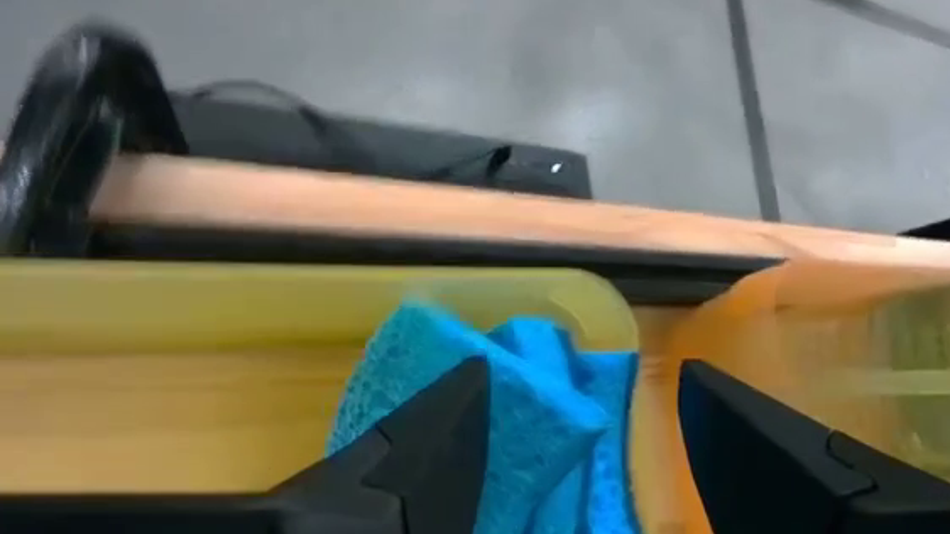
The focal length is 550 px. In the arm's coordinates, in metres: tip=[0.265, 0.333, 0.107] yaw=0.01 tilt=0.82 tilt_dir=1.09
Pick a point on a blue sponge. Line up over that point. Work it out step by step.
Blue sponge: pixel (509, 430)
Where the gripper would land: (589, 388)
Offset right in the picture ~ -0.013 m
Offset up in the picture ~ -0.009 m
Picture right, in the arm's axes = (cos(yaw), sin(yaw)) = (cos(0.01), sin(0.01)) = (1.000, 0.010)
Picture up, in the arm's axes = (-sin(yaw), cos(yaw)) = (-0.010, 1.000)
Move = offset right * picture right + offset up * picture up = -0.013 * (1.000, 0.010) + (-0.009) * (-0.010, 1.000) = (-0.013, -0.009) m
Goal = tip + move = (0.265, 0.333) + (-0.013, -0.009) = (0.252, 0.324) m
Length of the move = sqrt((-0.013)**2 + (-0.009)**2) = 0.016 m
Lined up to begin with (within 0.02 m)? 0.016 < 0.02, so yes
